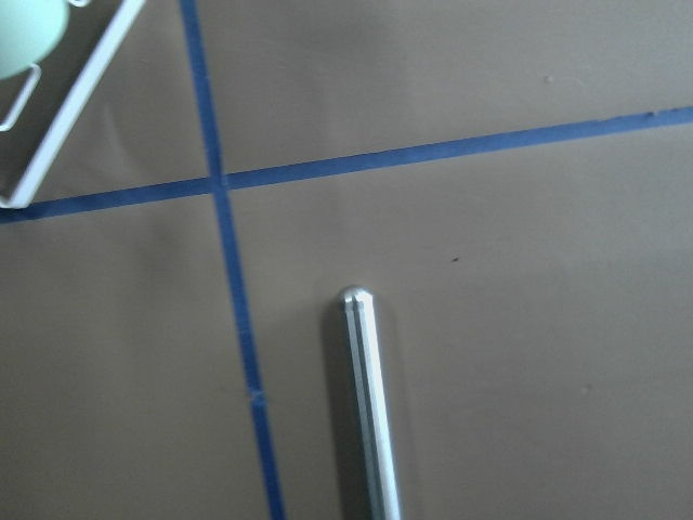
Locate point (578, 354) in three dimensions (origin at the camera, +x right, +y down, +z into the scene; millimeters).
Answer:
(144, 57, 312)

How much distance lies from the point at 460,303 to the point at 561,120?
4.95 inches

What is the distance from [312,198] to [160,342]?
13.0 cm

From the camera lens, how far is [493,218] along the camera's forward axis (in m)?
0.31

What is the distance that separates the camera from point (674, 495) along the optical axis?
31.7cm

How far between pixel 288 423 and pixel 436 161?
18.5 centimetres

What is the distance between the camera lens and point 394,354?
0.31m

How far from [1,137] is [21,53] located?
0.11 m

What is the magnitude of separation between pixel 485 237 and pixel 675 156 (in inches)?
4.88

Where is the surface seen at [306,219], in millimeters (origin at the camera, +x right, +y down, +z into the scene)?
(-24, -27, 307)

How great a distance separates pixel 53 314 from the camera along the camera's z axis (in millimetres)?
312

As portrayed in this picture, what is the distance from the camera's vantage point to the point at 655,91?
301 mm

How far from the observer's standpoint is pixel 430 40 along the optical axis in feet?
0.98

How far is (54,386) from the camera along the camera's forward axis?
0.31m

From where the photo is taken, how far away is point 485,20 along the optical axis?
299 mm

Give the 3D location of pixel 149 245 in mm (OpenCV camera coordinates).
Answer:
(-121, -11, 309)

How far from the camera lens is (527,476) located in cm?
31.7

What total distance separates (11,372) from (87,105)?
17.2 centimetres
